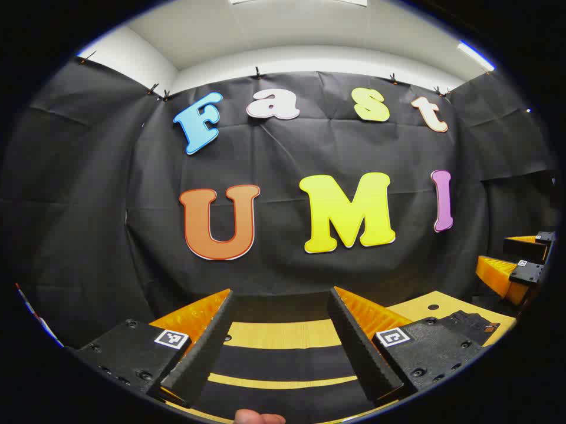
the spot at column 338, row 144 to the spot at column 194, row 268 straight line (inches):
27.4
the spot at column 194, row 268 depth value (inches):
22.5
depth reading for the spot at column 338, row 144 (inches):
23.5
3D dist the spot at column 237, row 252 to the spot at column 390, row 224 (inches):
20.2
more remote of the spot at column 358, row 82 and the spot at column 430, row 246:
spot at column 358, row 82
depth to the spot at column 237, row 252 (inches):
22.5
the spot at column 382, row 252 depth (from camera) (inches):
22.1
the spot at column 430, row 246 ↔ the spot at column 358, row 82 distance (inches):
33.1
